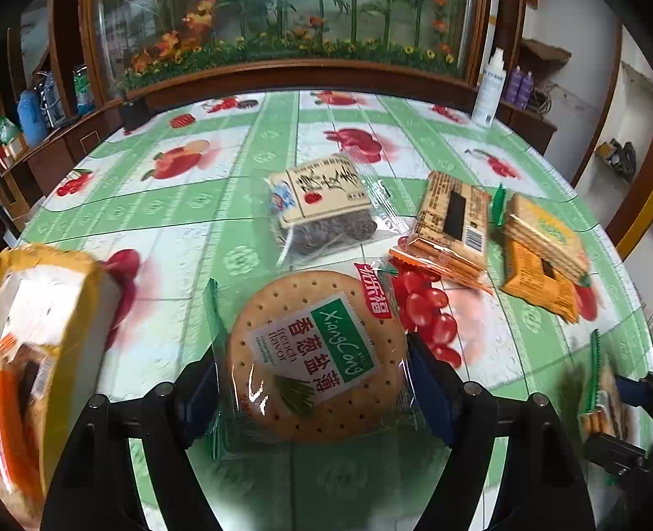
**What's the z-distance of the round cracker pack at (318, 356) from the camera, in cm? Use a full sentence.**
The round cracker pack at (318, 356) is at a depth of 9cm.

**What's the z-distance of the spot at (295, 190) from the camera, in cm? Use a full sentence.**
The spot at (295, 190) is at a depth of 15cm.

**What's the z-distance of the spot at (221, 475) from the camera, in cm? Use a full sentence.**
The spot at (221, 475) is at a depth of 8cm.

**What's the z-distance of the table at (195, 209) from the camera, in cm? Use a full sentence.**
The table at (195, 209) is at a depth of 19cm.

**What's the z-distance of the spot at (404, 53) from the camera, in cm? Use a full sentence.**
The spot at (404, 53) is at a depth of 84cm.

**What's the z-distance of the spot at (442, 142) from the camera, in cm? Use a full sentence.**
The spot at (442, 142) is at a depth of 30cm.

